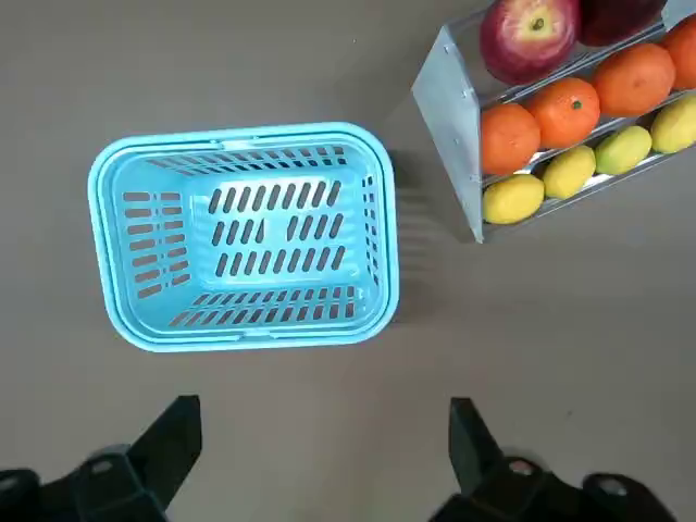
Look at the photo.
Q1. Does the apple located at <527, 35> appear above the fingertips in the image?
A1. Yes.

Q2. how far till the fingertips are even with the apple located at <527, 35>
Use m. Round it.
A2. 0.21m.

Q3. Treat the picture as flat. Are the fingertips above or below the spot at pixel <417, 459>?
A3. Above.

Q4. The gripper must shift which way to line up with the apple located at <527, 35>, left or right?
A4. Right.

